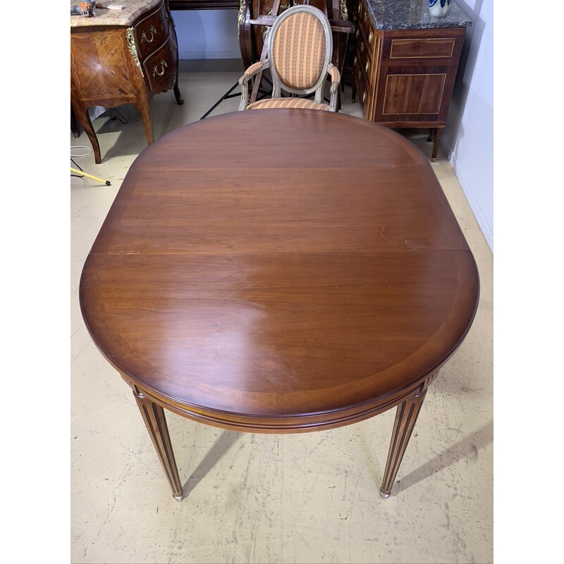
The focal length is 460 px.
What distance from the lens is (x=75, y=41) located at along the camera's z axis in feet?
7.46

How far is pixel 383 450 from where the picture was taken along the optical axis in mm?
1447

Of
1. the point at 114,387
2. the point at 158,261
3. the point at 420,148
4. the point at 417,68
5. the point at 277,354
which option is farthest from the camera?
the point at 420,148

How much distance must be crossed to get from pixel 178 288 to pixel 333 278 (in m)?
0.36

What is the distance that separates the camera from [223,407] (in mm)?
833

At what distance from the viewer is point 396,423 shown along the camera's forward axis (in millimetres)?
1126

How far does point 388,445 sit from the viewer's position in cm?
146

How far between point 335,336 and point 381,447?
691mm

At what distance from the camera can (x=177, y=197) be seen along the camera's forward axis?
1327mm

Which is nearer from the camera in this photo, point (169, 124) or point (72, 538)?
point (72, 538)

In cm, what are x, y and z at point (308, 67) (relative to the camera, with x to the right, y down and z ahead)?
(13, -104, 224)

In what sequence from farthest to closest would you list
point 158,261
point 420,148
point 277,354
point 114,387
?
1. point 420,148
2. point 114,387
3. point 158,261
4. point 277,354

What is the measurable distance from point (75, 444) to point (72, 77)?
1.87 m

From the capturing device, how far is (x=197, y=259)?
1.13 m

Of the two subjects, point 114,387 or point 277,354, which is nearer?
point 277,354

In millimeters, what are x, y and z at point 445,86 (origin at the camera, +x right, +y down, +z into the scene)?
(838, -1005, 2373)

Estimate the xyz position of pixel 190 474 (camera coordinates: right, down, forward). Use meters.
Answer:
(-0.28, 0.58, 1.40)

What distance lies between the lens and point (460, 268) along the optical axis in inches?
42.8

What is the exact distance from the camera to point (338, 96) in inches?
120

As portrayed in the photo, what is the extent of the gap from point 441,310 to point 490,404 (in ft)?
2.53

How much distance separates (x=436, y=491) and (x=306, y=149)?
1133mm

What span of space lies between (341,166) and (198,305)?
0.70 meters
